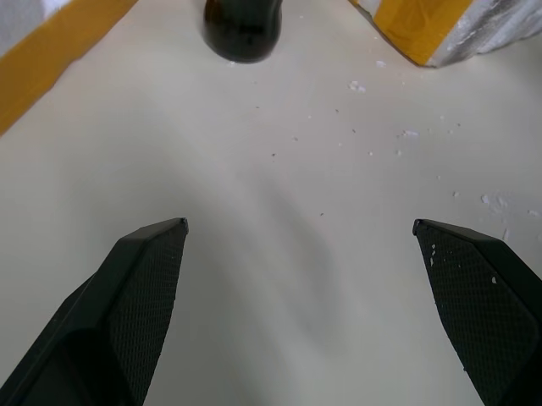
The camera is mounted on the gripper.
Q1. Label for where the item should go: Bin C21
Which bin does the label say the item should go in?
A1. The item should go in bin C21.

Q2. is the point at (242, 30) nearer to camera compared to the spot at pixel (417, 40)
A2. Yes

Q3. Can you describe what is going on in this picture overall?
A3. Two dark gripper fingers reach in from the lower corners, with nothing held between them. A shiny dark object is partly visible at the top, and yellow-orange strips show in both upper corners. Small white crumbs and dark specks are scattered across a pale, smooth surface.

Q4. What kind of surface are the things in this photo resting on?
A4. A smooth, pale surface

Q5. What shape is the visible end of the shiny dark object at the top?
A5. Rounded and bulbous

